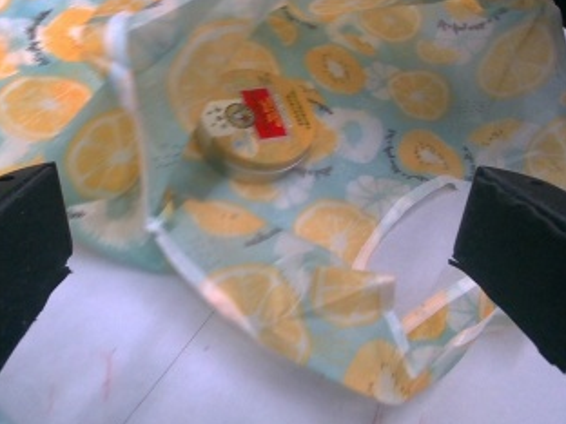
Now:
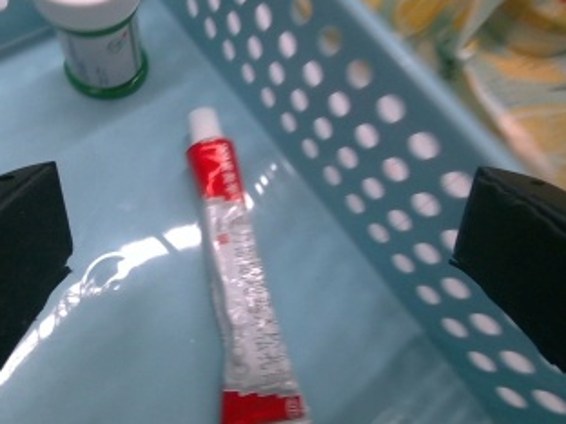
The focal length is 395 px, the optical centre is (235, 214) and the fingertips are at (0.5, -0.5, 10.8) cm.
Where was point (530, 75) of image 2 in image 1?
[230, 227]
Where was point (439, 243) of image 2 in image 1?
out of view
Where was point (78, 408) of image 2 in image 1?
out of view
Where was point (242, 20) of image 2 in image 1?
out of view
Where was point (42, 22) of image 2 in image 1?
out of view
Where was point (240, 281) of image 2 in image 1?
out of view
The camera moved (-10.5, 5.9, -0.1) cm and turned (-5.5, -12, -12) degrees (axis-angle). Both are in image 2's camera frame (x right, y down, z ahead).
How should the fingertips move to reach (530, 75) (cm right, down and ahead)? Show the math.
Match in image 1: (230, 227)
Lens distortion: small
Corrected for the turn = (230, 227) rotated by (5.5, 12, 12) degrees = (315, 197)
Disparity in x = 315 - 530 = -215 px
Pixels from centre = 315 - 235 = 80 px
Depth = (focal length * move right - pixels from centre * move ahead) / disparity = (395 * (-10.5) - 80 * (-0.1)) / (-215) = (-4147.5 - (-8)) / (-215) = -4139.5 / (-215) = 19.3 cm
Right of the camera: about 14.6 cm
Down from the camera: about -6.9 cm
From the fingertips = (right, down, depth) - fingertips = (14.6, -6.9, 19.3) - (0.5, -0.5, 10.8) = (14.1, -6.4, 8.5) cm
Is that point where the fingertips would close? no
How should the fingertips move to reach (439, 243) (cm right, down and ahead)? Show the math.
Match in image 1: out of view, so can't triangulate
Depth by eye: about 13.1 cm
Right of the camera = (x - centre x) * depth / focal length = (439 - 235) * 13.1 / 395 = 6.8 cm
Down from the camera = (y - centre y) * depth / focal length = (243 - 214) * 13.1 / 395 = 1.0 cm
From the fingertips = (right, down, depth) - fingertips = (6.8, 1.0, 13.1) - (0.5, -0.5, 10.8) = (6.3, 1.5, 2.3) cm
Is that point where the fingertips would close? no
